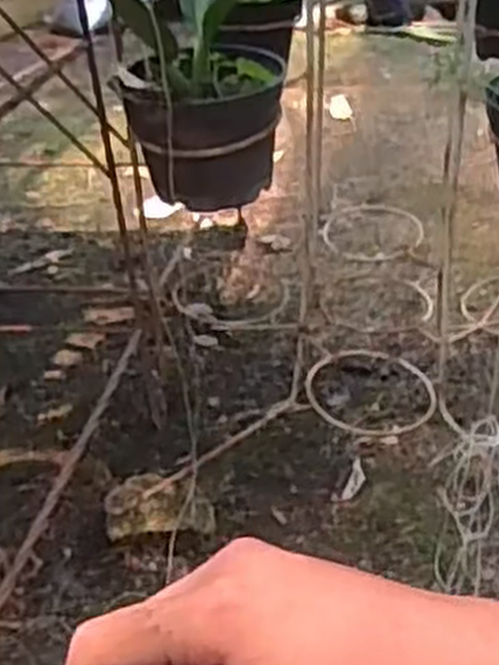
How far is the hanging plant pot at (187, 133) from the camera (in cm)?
84.3
